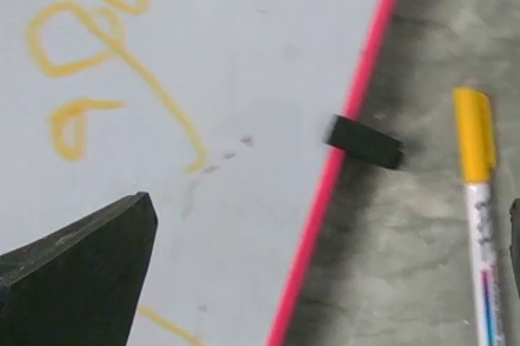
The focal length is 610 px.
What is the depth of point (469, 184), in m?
0.260
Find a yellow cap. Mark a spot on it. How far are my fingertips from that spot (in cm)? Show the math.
Where the fingertips would meet: pixel (327, 210), depth ≈ 14.9 cm
Yellow cap: pixel (473, 108), depth ≈ 26.1 cm
Forward = object depth − fingertip depth = 26.1 − 14.9 = 11.2 cm
Right of the fingertips ≈ 5.8 cm
Down from the fingertips ≈ -3.0 cm
Distance = √(forward² + right² + down²) = √(11.2² + 5.8² + (-3.0)²) = 13.0 cm
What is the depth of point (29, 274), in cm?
9.3
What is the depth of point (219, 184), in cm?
25.1
